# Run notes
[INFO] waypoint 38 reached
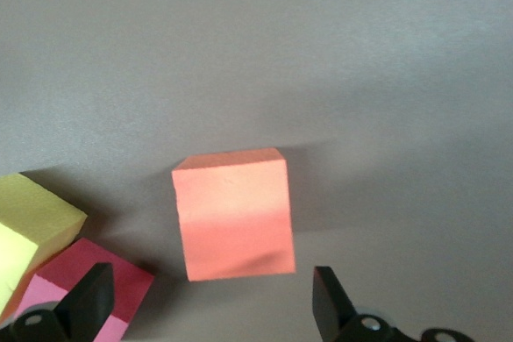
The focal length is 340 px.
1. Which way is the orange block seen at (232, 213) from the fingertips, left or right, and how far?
0.4 inches right.
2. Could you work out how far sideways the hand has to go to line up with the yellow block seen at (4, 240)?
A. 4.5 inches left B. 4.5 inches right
A.
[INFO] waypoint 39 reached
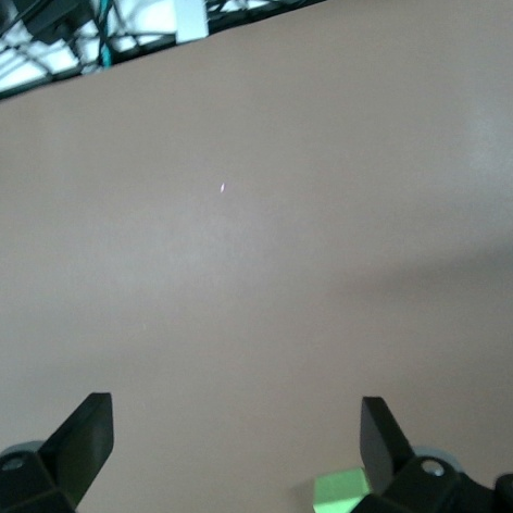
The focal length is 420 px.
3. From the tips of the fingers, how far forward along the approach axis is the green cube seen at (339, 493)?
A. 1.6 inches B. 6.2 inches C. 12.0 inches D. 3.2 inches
C.
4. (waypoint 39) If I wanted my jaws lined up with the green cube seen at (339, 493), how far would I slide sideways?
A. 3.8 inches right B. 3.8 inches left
A.
